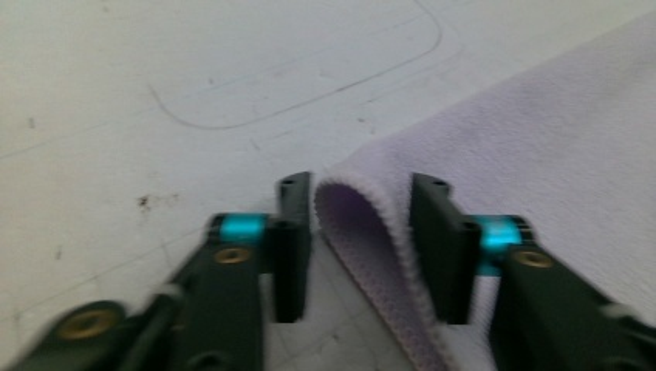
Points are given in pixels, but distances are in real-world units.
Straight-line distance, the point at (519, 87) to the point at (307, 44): 100 mm.
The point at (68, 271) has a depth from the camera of 97 mm.
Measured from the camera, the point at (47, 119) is 124 mm away.
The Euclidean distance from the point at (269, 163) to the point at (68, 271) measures 69 mm.
